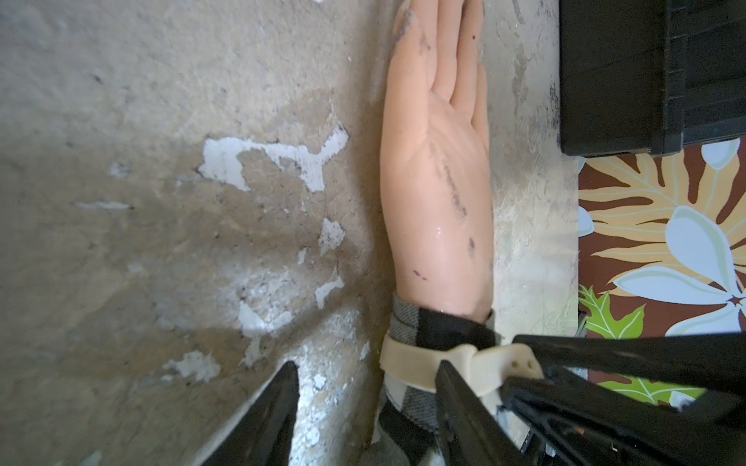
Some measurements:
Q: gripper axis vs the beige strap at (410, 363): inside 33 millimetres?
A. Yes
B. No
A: A. Yes
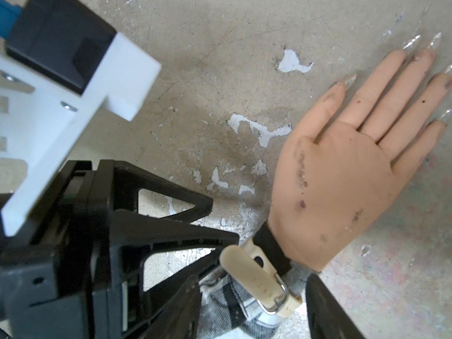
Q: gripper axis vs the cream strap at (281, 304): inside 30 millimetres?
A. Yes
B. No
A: B. No
